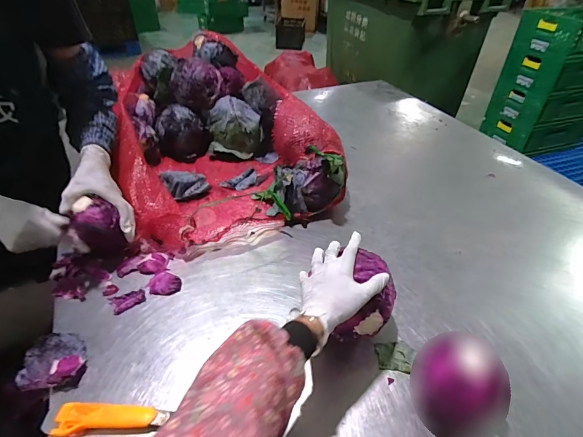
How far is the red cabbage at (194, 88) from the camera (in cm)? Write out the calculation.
Endpoints: (198, 57), (198, 113)
Actual size ≈ 16.1 cm
Size in the image = 113 - 57 = 56 px
Focal length ≈ 350 px
Depth = focal length · actual size / size in the image = 350 · 16.1 / 56 = 100.6 cm
